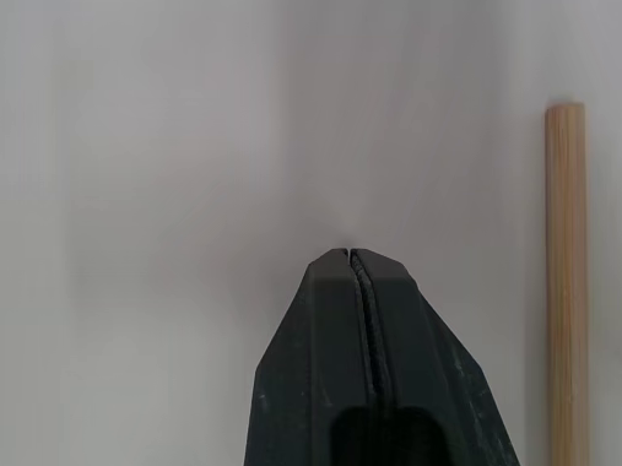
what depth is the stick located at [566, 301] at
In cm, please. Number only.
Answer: 11.4
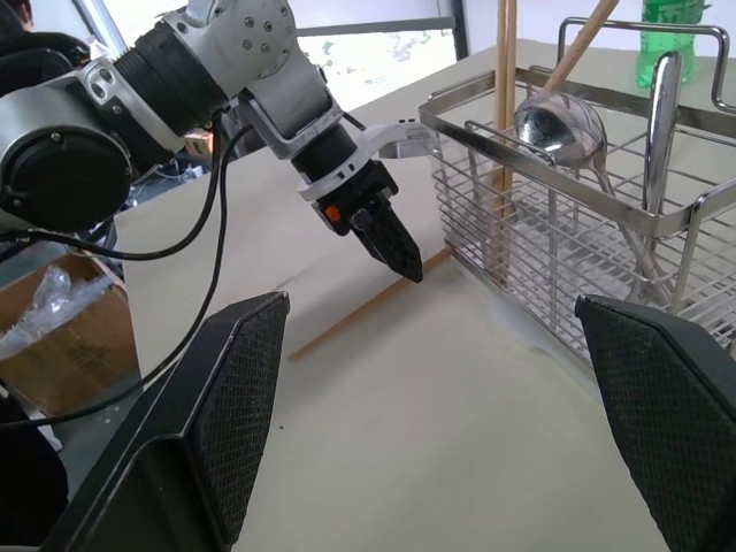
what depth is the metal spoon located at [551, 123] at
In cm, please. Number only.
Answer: 24.0
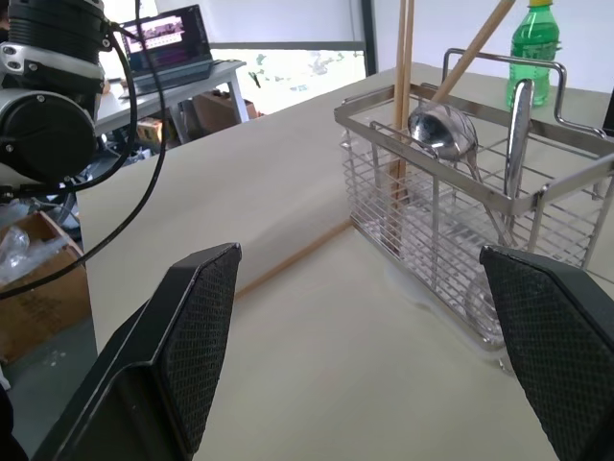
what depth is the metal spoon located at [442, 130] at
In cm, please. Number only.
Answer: 25.9
